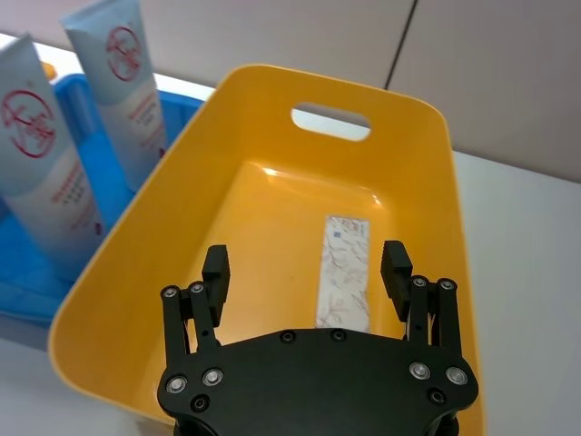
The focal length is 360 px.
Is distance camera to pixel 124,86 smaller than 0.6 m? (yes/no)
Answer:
Yes.
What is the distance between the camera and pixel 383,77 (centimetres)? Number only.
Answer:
40.4
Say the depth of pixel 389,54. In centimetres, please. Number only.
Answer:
38.4
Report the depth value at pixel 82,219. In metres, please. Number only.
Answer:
0.247
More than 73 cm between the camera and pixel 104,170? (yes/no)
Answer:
No.
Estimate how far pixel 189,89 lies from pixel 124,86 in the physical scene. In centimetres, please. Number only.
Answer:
25.1
